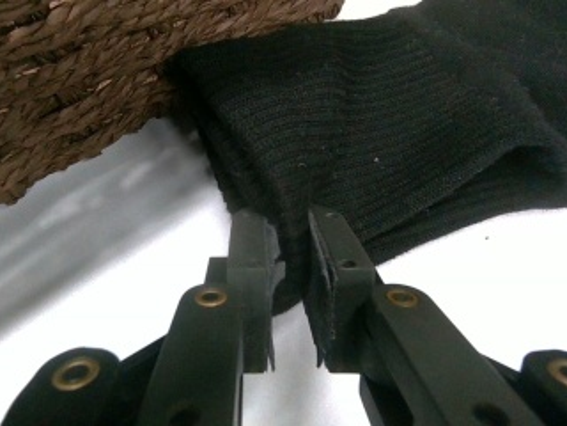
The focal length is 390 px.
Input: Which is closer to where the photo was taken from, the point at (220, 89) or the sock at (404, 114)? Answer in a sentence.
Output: Looking at the point at (220, 89) and the sock at (404, 114), what sits nearer the lens is the point at (220, 89).
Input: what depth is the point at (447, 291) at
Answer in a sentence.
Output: Seen from the camera, the point at (447, 291) lies at a depth of 12.6 centimeters.
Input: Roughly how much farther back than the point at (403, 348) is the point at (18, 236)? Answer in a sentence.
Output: Behind the point at (403, 348), at a greater camera distance, sits the point at (18, 236), by 4.2 centimeters.
